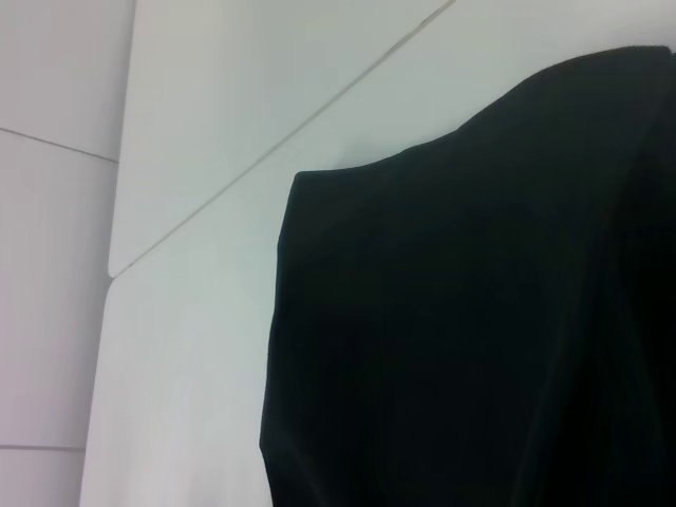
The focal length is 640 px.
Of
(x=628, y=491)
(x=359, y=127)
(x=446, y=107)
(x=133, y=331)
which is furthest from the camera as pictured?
(x=133, y=331)

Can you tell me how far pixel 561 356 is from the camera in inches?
9.81

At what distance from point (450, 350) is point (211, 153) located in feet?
1.296

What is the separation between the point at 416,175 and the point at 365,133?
86mm

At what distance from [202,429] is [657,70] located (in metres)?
0.426

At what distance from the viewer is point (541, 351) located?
0.859ft

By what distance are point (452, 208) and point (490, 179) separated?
0.026 metres

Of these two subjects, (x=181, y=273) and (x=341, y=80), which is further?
(x=181, y=273)

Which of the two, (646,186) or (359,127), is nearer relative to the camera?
(646,186)

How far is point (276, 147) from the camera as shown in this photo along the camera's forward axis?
0.514 m

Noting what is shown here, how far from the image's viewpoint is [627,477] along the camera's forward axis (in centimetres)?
22.6

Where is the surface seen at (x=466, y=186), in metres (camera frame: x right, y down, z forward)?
(0.059, -0.033, 0.308)

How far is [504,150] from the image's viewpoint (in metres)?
0.293

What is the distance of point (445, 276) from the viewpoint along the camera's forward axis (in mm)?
312

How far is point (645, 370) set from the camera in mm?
224

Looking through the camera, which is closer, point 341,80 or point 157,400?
point 341,80

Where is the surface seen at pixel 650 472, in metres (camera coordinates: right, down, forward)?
(0.103, 0.074, 0.219)

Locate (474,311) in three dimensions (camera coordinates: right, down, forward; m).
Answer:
(0.060, 0.026, 0.295)

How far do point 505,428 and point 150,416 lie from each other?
44.3cm

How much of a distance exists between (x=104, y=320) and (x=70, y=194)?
191 millimetres

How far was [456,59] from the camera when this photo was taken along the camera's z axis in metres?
0.351

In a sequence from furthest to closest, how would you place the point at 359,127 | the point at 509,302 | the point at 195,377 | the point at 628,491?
the point at 195,377 > the point at 359,127 > the point at 509,302 > the point at 628,491

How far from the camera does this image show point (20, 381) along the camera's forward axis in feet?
2.608
